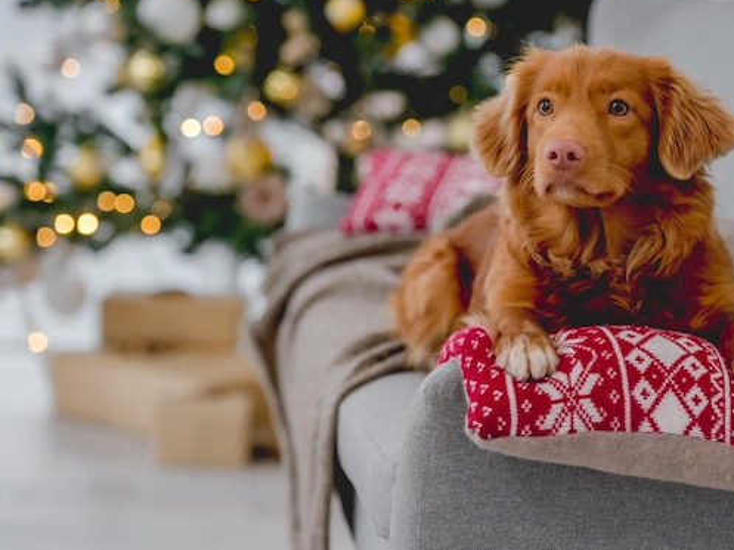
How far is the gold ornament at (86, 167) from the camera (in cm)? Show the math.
Edge pixels: (86, 144), (86, 189)
True span ≈ 14.9 cm
Apparent span = 189 - 144 = 45 px
Focal length ≈ 1170 px
Depth = focal length * true span / apparent span = 1170 * 14.9 / 45 = 387.4 cm
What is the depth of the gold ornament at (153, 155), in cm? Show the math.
Edge pixels: (152, 135), (156, 179)
True span ≈ 14.9 cm
Apparent span = sqrt((156 - 152)^2 + (179 - 135)^2) = 44 px
Depth = focal length * true span / apparent span = 1170 * 14.9 / 44 = 396.2 cm
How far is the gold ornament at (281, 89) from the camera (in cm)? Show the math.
Edge pixels: (263, 87), (299, 87)
True span ≈ 12.4 cm
Apparent span = 299 - 263 = 36 px
Depth = focal length * true span / apparent span = 1170 * 12.4 / 36 = 403.0 cm
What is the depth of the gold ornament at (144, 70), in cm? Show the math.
Edge pixels: (154, 53), (130, 87)
True span ≈ 13.6 cm
Apparent span = sqrt((154 - 130)^2 + (87 - 53)^2) = 42 px
Depth = focal length * true span / apparent span = 1170 * 13.6 / 42 = 378.9 cm
